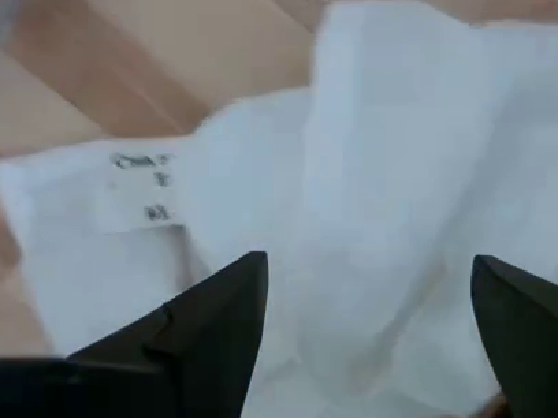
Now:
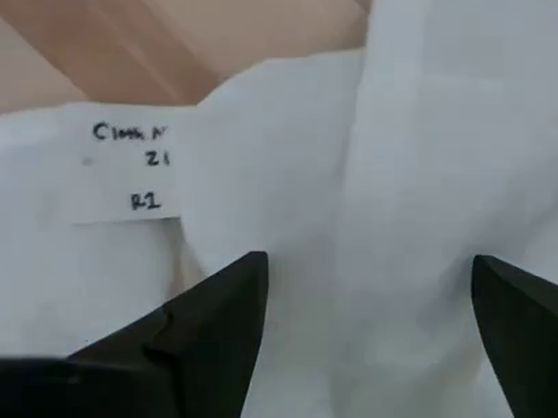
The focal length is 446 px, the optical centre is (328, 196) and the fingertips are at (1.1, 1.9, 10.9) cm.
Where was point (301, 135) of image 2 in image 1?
[270, 153]
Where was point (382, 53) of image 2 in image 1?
[325, 92]
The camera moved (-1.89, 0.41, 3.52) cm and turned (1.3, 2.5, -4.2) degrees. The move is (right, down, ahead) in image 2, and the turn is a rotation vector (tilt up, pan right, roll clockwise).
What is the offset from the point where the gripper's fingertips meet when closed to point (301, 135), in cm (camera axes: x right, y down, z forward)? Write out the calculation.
Match in image 1: (270, 153)
Lens distortion: small
Corrected for the turn = (270, 153) rotated by (-1.3, -2.5, 4.2) degrees = (253, 158)
Disparity in x = 253 - 301 = -48 px
Pixels from centre = 253 - 328 = -75 px
Depth = (focal length * move right - pixels from centre * move ahead) / disparity = (446 * (-1.89) - (-75) * 3.52) / (-48) = (-842.94 - (-264)) / (-48) = -578.94 / (-48) = 12.1 cm
Right of the camera = (x - centre x) * depth / focal length = (301 - 328) * 12.1 / 446 = -0.7 cm
Down from the camera = (y - centre y) * depth / focal length = (135 - 196) * 12.1 / 446 = -1.7 cm
From the fingertips = (right, down, depth) - fingertips = (-0.7, -1.7, 12.1) - (1.1, 1.9, 10.9) = (-1.8, -3.6, 1.2) cm
Between the fingers? no
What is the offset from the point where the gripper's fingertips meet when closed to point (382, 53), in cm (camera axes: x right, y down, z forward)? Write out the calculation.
Match in image 1: (325, 92)
Lens distortion: small
Corrected for the turn = (325, 92) rotated by (-1.3, -2.5, 4.2) degrees = (313, 102)
Disparity in x = 313 - 382 = -69 px
Pixels from centre = 313 - 328 = -15 px
Depth = (focal length * move right - pixels from centre * move ahead) / disparity = (446 * (-1.89) - (-15) * 3.52) / (-69) = (-842.94 - (-52.8)) / (-69) = -790.14 / (-69) = 11.5 cm
Right of the camera = (x - centre x) * depth / focal length = (382 - 328) * 11.5 / 446 = 1.4 cm
Down from the camera = (y - centre y) * depth / focal length = (53 - 196) * 11.5 / 446 = -3.7 cm
From the fingertips = (right, down, depth) - fingertips = (1.4, -3.7, 11.5) - (1.1, 1.9, 10.9) = (0.3, -5.6, 0.6) cm
Between the fingers? no
